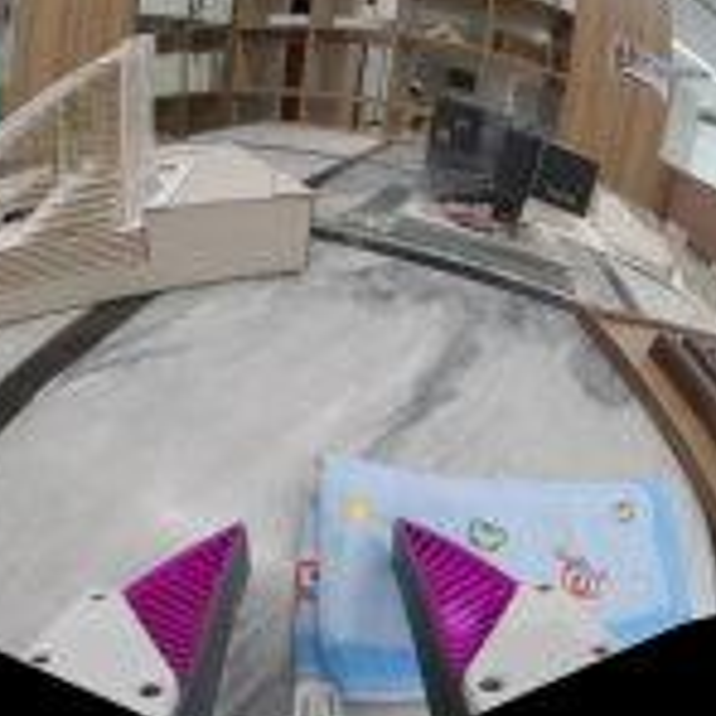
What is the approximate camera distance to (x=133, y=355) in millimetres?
297

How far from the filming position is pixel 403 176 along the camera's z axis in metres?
0.94

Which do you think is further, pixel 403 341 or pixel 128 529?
pixel 403 341

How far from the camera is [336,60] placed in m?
2.67

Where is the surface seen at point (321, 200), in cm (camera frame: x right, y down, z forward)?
(-5.6, -26.3, 67.4)

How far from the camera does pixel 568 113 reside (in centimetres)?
198.5

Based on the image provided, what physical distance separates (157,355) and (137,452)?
9.7cm

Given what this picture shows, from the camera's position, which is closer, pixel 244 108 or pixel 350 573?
pixel 350 573

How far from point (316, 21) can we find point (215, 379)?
2.82 m

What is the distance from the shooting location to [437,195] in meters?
0.75

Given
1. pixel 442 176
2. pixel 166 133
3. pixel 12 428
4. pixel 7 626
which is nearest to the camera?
pixel 7 626

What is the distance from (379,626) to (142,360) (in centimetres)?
25.3

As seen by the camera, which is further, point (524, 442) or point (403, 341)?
point (403, 341)

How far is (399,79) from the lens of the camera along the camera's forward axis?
229.7 cm

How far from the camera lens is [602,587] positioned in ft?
0.57

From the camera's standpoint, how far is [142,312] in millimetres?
346

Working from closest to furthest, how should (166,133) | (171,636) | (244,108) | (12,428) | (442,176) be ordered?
(171,636) < (12,428) < (442,176) < (166,133) < (244,108)

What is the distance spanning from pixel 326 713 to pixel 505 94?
7163mm

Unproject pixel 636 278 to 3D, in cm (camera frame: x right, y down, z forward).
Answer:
(57.3, -16.1, 71.1)

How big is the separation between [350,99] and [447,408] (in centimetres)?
280.0

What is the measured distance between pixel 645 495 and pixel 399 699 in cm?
21.1

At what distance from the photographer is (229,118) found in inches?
98.90

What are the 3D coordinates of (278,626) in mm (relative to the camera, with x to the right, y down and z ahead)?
(-34, 125, 166)
